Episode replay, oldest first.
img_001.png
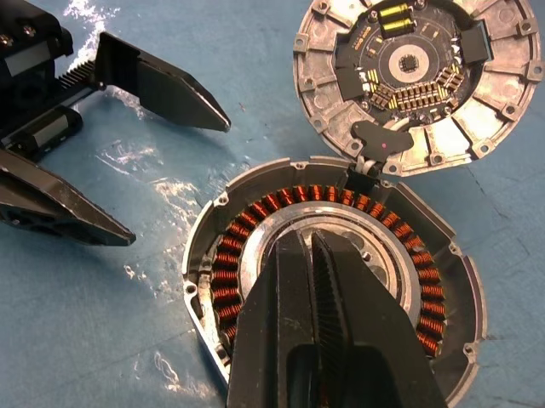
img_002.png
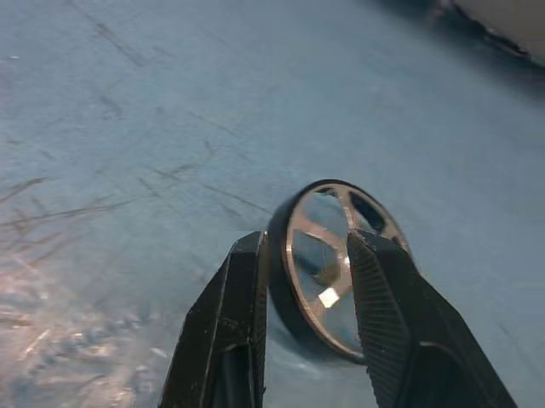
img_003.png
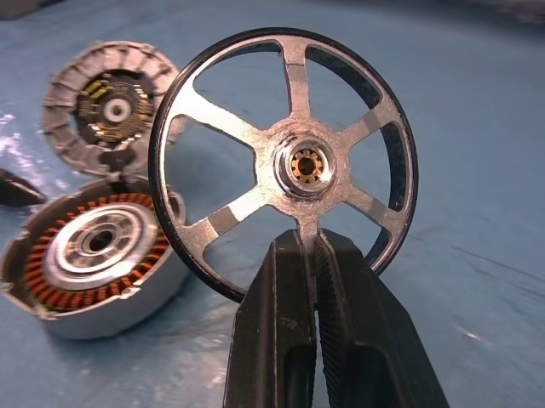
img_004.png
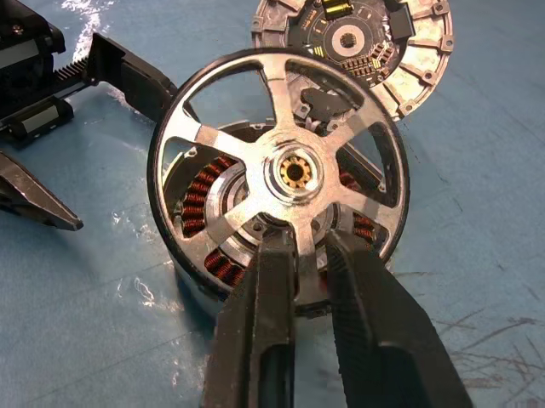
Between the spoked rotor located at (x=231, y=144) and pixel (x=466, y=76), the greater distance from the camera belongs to pixel (x=466, y=76).
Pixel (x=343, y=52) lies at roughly 16.2 cm from the camera.
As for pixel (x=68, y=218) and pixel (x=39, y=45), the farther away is pixel (x=39, y=45).
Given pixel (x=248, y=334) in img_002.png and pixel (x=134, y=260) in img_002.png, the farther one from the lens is pixel (x=134, y=260) in img_002.png.
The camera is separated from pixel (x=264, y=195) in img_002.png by 20.0 cm.
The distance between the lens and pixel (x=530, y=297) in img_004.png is 15.3 cm.
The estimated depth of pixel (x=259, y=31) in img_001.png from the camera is 23.9 cm.
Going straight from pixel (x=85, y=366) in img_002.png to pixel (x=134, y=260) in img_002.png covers 4.5 cm.
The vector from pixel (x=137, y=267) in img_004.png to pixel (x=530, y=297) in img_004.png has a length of 17.9 cm.
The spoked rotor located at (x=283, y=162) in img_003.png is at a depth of 10.1 cm.
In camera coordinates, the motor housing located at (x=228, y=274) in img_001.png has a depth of 11.5 cm.
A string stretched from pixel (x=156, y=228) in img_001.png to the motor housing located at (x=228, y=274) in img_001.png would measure 5.1 cm.
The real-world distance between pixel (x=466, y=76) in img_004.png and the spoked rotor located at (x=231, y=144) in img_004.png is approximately 24.1 cm.
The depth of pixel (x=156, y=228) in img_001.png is 14.8 cm.
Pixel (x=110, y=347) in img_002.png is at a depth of 13.0 cm.
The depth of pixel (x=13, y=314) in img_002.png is 12.4 cm.
